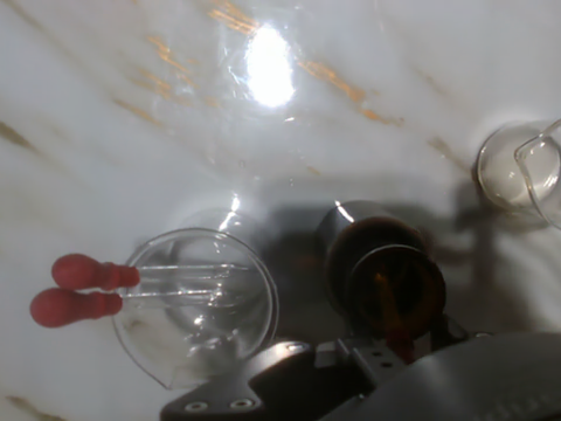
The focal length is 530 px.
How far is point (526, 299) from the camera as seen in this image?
327mm

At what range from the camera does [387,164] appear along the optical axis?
1.032ft

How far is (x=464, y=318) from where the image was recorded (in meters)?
0.328

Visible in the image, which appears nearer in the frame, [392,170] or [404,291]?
[404,291]

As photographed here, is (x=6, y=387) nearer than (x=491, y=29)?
No

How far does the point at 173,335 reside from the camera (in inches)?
12.80

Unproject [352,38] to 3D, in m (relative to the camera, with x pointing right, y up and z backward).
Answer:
(0.042, 0.100, -0.305)

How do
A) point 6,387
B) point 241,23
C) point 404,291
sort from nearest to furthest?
1. point 404,291
2. point 241,23
3. point 6,387

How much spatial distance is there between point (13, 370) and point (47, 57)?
183mm

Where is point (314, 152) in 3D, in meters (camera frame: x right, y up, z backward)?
(0.020, 0.034, -0.313)

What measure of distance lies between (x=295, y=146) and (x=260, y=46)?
0.198 ft

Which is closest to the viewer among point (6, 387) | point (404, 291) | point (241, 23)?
point (404, 291)

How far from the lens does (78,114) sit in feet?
1.007

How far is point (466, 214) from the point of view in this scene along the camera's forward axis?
12.58 inches

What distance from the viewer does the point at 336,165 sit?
314mm

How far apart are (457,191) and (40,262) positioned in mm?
251

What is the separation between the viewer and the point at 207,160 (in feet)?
1.024

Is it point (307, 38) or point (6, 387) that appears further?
point (6, 387)

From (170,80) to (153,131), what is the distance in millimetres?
31

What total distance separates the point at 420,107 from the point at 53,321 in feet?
0.738

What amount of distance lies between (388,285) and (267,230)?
121mm

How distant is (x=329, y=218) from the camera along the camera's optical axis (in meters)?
0.305

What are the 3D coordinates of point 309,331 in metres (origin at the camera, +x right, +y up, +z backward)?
(0.018, -0.075, -0.327)
